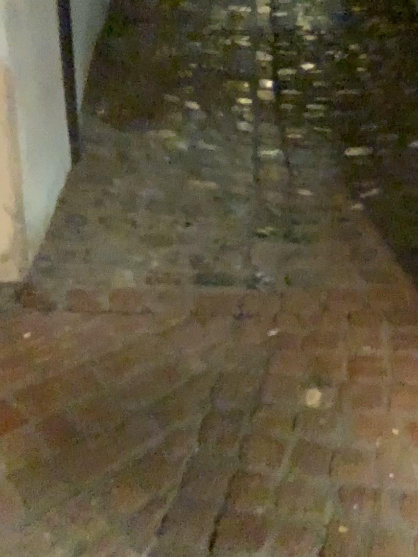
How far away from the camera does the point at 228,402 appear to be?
1.78m

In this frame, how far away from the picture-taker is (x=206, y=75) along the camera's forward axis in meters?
3.45

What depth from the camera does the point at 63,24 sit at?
249 centimetres

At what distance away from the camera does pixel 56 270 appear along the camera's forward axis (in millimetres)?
2145

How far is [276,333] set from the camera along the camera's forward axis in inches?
78.2

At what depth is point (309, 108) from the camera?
10.4 ft

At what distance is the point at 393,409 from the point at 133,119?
1.71 metres

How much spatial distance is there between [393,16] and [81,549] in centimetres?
362

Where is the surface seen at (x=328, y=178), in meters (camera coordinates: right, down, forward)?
(0.41, -0.34, 2.68)

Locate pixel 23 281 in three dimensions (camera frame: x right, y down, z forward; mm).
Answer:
(-486, 7, 2087)

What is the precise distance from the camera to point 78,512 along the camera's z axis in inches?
59.2

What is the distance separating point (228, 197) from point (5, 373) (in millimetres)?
1049

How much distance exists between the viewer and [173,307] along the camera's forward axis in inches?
81.1

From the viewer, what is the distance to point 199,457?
5.38 feet

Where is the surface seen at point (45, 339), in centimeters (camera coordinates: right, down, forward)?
(-39, 15, 190)
